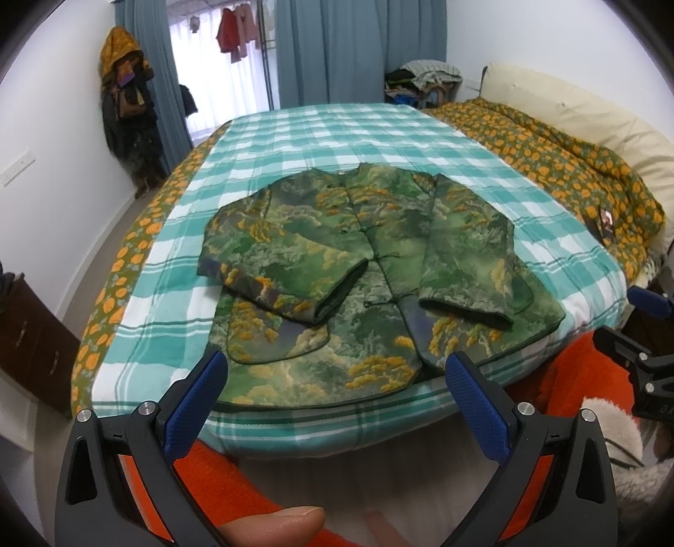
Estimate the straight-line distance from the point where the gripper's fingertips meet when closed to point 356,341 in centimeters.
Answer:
17.4

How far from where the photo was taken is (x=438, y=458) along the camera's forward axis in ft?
1.92

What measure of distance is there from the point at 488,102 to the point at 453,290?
5.475 ft

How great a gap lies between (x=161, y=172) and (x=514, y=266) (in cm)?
285.8

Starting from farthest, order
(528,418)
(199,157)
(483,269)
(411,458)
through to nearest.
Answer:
(199,157) → (411,458) → (483,269) → (528,418)

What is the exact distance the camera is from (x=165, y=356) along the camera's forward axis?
307mm

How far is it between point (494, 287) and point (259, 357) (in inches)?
13.39

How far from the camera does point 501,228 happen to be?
0.43 metres

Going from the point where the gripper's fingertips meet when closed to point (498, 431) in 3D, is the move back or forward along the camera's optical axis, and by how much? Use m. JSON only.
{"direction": "back", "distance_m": 0.065}

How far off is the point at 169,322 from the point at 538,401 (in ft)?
2.07

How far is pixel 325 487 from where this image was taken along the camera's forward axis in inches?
21.73

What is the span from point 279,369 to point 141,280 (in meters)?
0.36

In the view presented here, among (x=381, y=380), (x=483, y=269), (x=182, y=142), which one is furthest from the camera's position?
(x=182, y=142)

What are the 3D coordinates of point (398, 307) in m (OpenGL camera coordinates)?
(0.082, -0.034, -0.329)

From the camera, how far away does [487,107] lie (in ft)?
3.86

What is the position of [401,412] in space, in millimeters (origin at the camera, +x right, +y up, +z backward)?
(76, -149, -263)

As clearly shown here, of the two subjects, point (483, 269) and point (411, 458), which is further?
point (411, 458)

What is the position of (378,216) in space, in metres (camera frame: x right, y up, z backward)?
(0.083, 0.123, -0.481)

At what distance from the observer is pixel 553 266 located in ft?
1.39

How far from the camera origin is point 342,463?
600 millimetres

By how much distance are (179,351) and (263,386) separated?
155 millimetres

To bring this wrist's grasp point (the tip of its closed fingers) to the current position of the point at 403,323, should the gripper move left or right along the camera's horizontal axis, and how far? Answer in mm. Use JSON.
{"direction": "right", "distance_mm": 85}

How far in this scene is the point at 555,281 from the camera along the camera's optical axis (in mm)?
399

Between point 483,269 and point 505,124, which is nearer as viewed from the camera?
point 483,269

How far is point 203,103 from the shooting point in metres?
2.06

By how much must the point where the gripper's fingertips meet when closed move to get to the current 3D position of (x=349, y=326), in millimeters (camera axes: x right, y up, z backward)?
(19, -20, -183)

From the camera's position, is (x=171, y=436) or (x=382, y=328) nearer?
(x=171, y=436)
